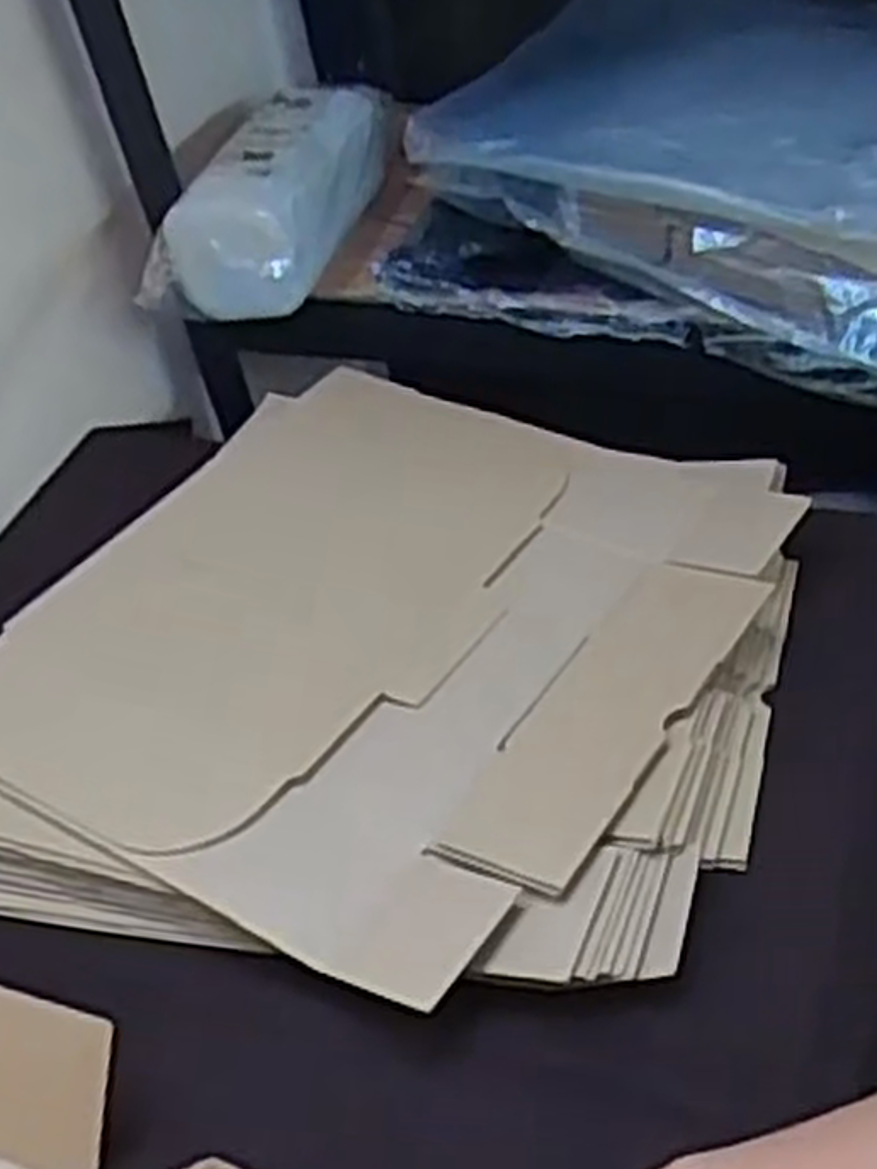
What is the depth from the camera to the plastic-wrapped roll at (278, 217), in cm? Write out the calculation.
Opposite edges: (356, 85), (206, 318)
Physical size across the line of sight ≈ 18.7 cm
Apparent size = √((356 − 206)² + (318 − 85)²) = 277 px
Focal length ≈ 1350 px
Distance = focal length × physical size / apparent size = 1350 × 18.7 / 277 = 91.1 cm
